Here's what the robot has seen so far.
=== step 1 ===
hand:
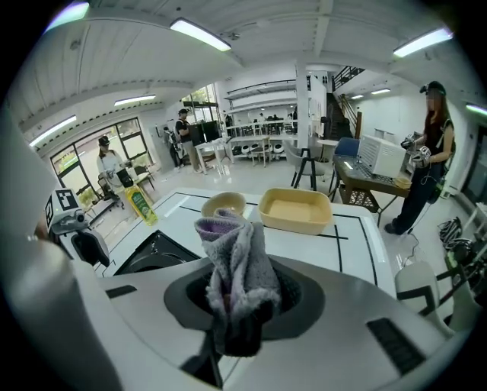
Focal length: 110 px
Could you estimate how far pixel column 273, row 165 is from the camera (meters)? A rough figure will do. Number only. 2.7
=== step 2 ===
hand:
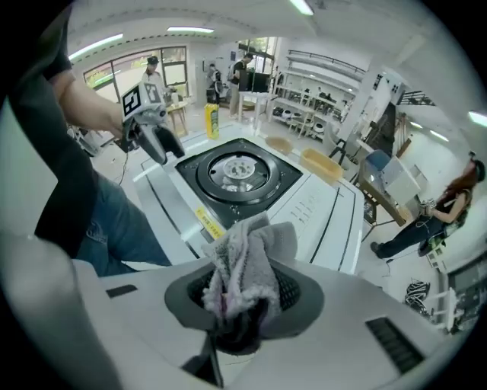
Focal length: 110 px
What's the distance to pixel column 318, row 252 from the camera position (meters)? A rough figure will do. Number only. 0.2
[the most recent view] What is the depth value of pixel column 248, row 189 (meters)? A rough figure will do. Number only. 0.2
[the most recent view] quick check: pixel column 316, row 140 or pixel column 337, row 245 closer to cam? pixel column 337, row 245
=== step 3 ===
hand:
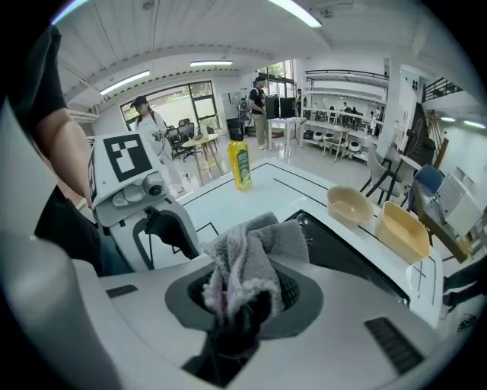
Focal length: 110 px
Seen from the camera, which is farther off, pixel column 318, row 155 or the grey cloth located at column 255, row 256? pixel column 318, row 155
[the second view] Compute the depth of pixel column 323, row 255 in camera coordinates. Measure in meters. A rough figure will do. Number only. 0.2
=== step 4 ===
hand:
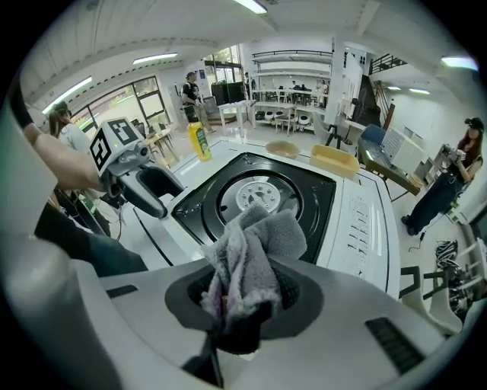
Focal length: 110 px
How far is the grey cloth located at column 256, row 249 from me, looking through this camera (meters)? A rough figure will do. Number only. 0.1
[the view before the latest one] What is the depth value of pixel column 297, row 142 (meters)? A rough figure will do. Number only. 3.1
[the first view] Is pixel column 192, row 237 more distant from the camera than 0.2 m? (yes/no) yes
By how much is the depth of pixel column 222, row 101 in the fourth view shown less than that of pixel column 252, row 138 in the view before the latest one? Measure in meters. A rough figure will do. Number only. 1.7
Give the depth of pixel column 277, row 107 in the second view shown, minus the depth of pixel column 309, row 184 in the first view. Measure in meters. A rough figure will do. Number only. 1.0
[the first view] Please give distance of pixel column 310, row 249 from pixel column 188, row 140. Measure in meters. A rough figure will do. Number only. 3.3
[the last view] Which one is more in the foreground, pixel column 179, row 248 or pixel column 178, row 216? pixel column 178, row 216
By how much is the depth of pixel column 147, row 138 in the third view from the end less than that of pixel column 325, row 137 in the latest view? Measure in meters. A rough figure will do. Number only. 0.9
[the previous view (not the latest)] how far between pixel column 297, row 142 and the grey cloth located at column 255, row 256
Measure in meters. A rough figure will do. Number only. 3.8
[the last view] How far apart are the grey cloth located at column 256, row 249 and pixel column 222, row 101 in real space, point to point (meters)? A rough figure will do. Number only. 3.1
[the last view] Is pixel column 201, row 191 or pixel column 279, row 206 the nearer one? pixel column 279, row 206
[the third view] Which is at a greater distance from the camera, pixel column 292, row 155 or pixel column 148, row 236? pixel column 292, row 155
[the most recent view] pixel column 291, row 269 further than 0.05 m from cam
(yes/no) yes
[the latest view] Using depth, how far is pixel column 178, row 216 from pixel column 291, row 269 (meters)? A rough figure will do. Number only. 0.2
